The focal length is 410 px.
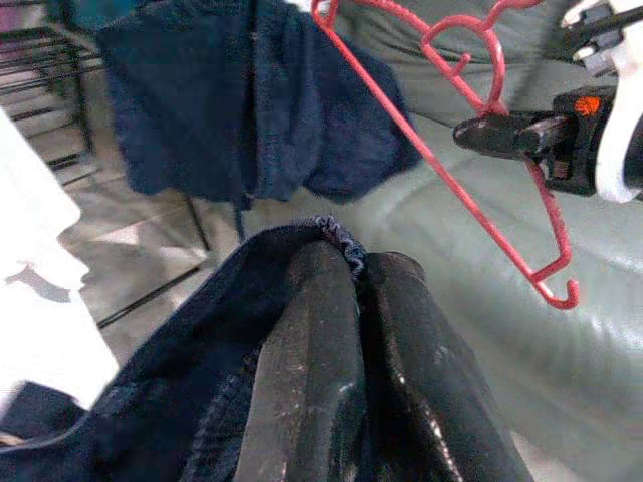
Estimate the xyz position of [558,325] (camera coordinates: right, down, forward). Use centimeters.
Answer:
(28.9, 10.6, 50.5)

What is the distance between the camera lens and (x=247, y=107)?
46.2cm

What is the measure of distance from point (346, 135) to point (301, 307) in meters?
0.426

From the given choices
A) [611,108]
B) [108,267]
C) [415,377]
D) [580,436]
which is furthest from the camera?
[108,267]

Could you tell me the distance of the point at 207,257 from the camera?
2.917 feet

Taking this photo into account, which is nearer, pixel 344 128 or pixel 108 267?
pixel 344 128

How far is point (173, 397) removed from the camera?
11.5cm

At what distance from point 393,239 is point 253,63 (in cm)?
28.9

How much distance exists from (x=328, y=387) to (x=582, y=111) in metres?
0.223

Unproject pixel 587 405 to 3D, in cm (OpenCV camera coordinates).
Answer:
(34.5, 21.7, 53.5)

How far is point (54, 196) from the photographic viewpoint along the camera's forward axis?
18.14 inches

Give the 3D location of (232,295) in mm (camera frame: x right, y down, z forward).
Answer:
(-23, 14, 102)

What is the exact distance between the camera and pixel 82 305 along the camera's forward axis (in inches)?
18.22

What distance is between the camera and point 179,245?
0.911 m

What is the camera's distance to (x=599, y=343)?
49.2cm

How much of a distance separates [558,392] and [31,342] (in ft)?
2.075

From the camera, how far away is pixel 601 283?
53.9cm

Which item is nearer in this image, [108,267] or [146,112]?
[146,112]

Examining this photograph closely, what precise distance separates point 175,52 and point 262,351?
0.442 metres

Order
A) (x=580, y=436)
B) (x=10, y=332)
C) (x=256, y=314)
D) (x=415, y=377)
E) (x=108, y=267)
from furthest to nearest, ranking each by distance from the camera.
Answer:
(x=108, y=267), (x=580, y=436), (x=10, y=332), (x=256, y=314), (x=415, y=377)

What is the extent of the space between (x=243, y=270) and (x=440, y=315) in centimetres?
5.2

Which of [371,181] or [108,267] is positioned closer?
[371,181]

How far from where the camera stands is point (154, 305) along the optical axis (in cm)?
80.3
